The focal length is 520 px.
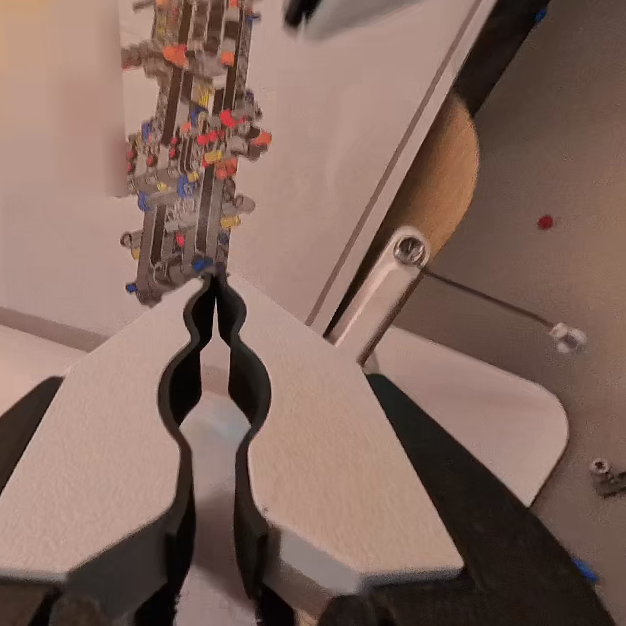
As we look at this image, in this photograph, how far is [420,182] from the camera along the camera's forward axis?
22.2cm

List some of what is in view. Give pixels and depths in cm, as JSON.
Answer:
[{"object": "long grey model", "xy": [195, 142], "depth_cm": 19.0}, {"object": "flat white stand", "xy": [469, 416], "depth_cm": 33.9}]

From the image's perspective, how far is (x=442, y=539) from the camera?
0.070 meters

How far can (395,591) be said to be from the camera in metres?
0.064

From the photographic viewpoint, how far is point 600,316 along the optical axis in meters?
0.339

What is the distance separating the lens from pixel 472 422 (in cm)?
33.7

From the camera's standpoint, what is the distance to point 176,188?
18.5cm
